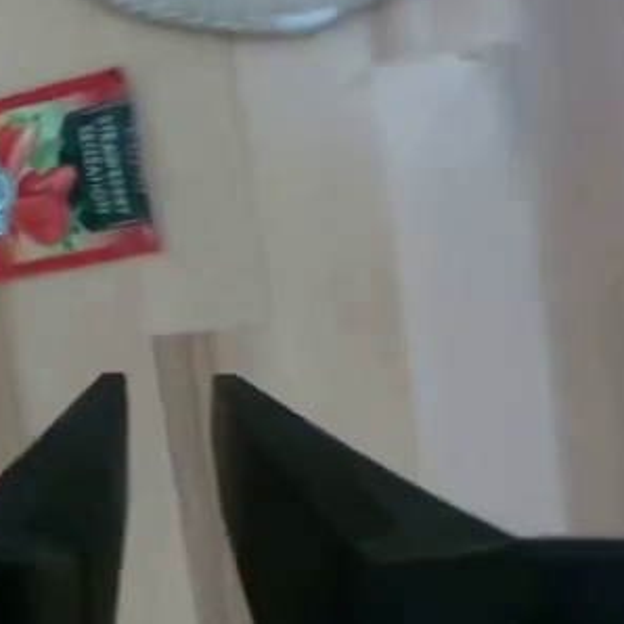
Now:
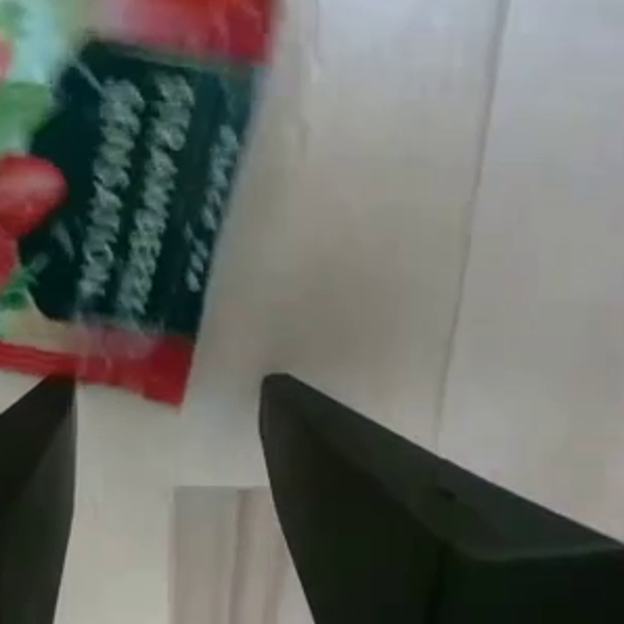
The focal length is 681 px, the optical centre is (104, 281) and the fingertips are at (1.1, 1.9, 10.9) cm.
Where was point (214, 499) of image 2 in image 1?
[172, 338]
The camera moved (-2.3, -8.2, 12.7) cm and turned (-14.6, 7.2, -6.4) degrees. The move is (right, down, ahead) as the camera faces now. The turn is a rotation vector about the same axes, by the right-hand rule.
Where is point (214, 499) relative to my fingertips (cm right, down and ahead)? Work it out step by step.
Match in image 1: (172, 338)
Lens distortion: small
Corrected for the turn = (172, 338) rotated by (14.6, -7.2, 6.4) degrees = (89, 166)
Disparity in y = 166 − 499 = -333 px
Pixels from centre = 166 − 281 = -115 px
Depth = (focal length × move down − pixels from centre × move ahead) ÷ disparity = (681 × (-8.2) − (-115) × 12.7) ÷ (-333) = (-5584.2 − (-1460.5)) ÷ (-333) = -4123.7 ÷ (-333) = 12.4 cm
Right of the camera = (x − centre x) × depth ÷ focal length = (214 − 104) × 12.4 ÷ 681 = 2.0 cm
Down from the camera = (y − centre y) × depth ÷ focal length = (499 − 281) × 12.4 ÷ 681 = 4.0 cm
Offset = (right, down, depth) − fingertips = (2.0, 4.0, 12.4) − (1.1, 1.9, 10.9) = (0.9, 2.1, 1.5) cm
Between the fingers? no
